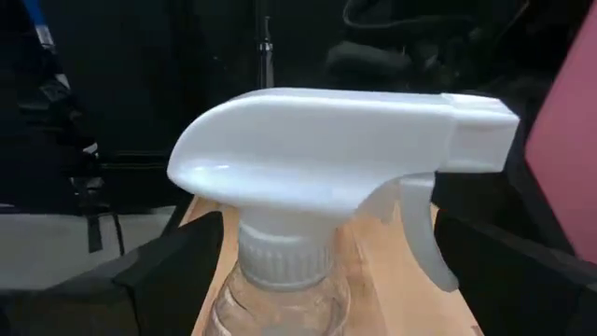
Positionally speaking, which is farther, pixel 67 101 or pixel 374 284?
pixel 67 101

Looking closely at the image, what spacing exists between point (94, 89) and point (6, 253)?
129.2 centimetres

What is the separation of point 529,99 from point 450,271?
8.7 cm

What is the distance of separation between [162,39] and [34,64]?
0.763ft

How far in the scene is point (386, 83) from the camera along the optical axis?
0.135m

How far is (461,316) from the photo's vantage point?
326 mm

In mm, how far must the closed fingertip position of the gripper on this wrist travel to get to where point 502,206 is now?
67

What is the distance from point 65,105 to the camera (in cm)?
54.5

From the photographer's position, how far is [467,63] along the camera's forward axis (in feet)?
0.495

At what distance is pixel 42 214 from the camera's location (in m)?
1.559

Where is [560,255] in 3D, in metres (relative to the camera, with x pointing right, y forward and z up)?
(0.061, 0.070, -0.020)

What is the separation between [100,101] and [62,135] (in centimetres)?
9.5

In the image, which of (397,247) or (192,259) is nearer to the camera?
(192,259)

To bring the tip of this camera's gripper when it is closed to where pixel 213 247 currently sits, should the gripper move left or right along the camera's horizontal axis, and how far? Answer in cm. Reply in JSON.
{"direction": "left", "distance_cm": 3.8}

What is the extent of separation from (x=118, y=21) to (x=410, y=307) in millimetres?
599

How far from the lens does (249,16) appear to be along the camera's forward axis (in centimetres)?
49.1

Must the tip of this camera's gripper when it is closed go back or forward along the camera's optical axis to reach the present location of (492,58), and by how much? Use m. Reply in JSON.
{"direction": "forward", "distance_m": 0.037}

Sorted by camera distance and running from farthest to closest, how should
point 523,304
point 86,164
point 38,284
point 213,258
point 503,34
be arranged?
point 38,284
point 86,164
point 503,34
point 213,258
point 523,304

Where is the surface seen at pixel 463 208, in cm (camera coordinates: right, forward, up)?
(7.3, 13.4, -1.7)

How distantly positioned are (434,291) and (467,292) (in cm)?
30.7

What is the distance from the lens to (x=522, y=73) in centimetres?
14.0

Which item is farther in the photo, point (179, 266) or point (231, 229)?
point (231, 229)

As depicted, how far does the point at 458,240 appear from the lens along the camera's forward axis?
93 mm

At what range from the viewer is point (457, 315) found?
0.327 m

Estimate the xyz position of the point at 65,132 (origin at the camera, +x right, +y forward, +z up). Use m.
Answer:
(-0.436, 0.557, 0.070)

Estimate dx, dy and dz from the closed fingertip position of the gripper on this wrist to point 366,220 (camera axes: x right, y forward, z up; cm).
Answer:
(9.4, 36.8, -6.2)

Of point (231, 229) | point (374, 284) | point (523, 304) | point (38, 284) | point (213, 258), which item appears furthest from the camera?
point (38, 284)
